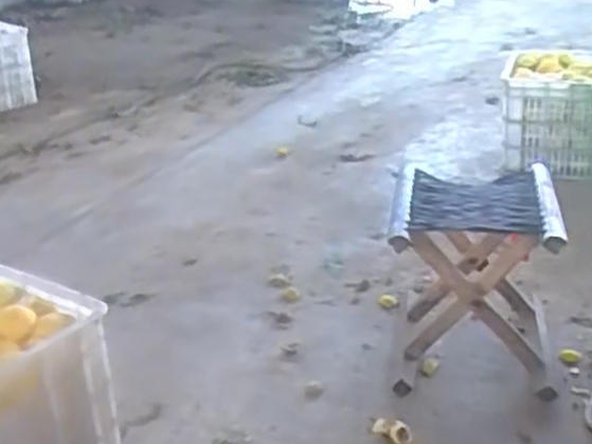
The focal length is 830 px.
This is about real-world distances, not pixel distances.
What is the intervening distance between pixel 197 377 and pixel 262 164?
1.072m

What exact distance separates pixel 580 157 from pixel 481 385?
3.383ft

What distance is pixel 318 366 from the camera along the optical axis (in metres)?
1.518

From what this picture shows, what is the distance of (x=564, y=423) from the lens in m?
1.341

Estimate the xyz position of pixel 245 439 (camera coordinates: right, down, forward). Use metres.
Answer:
(-0.082, 0.351, 1.355)

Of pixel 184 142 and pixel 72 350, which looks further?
pixel 184 142

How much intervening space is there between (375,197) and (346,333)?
725 millimetres

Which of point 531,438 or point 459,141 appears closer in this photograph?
point 531,438

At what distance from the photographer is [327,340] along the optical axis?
5.288 feet

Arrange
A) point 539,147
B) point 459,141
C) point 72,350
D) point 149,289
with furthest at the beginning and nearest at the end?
point 459,141 → point 539,147 → point 149,289 → point 72,350

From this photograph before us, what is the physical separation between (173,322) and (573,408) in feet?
2.655

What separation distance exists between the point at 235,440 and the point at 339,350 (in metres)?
0.291

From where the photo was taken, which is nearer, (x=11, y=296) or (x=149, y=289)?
(x=11, y=296)

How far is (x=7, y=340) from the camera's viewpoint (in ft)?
4.018

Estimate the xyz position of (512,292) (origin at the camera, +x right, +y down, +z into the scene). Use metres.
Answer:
(0.434, 0.143, 1.654)

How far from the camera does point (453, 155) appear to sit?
2611 millimetres

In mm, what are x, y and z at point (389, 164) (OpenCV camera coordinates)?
(277, -170, 2465)

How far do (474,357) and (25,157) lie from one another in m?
1.689

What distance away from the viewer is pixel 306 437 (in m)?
1.366

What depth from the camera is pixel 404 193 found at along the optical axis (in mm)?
1456

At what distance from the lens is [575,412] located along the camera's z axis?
1375mm

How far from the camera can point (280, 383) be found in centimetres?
148.2

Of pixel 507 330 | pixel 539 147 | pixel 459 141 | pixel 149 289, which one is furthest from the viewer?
pixel 459 141
